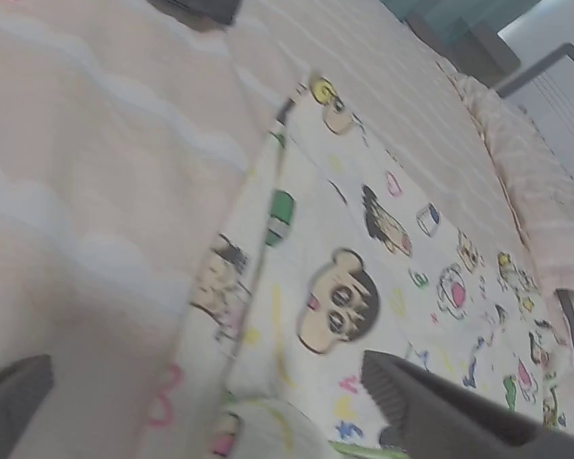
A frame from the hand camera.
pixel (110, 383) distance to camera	0.09m.
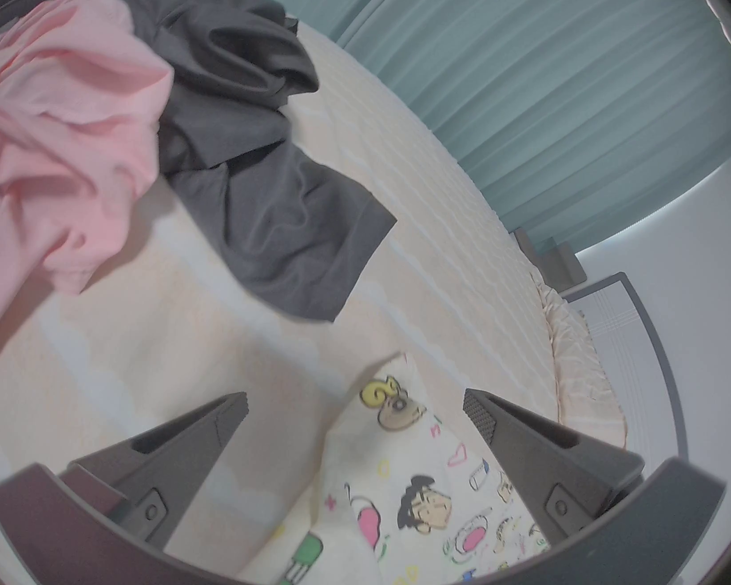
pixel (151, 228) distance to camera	0.09m.
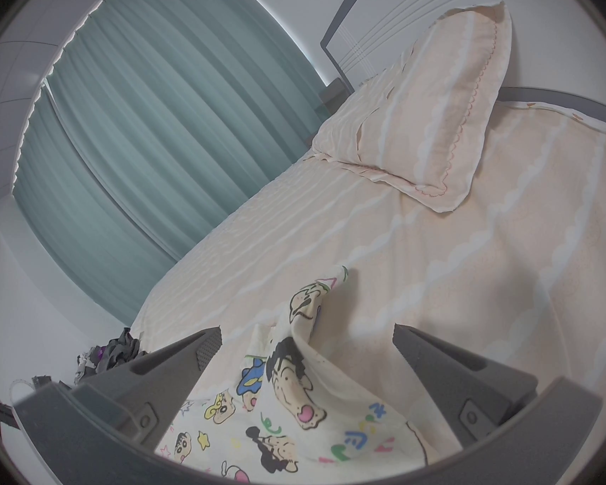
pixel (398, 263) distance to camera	0.16m.
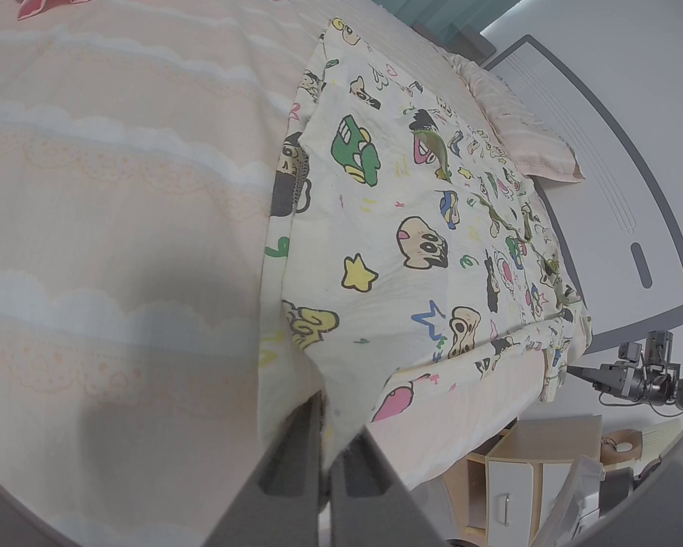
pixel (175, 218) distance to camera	0.08m.
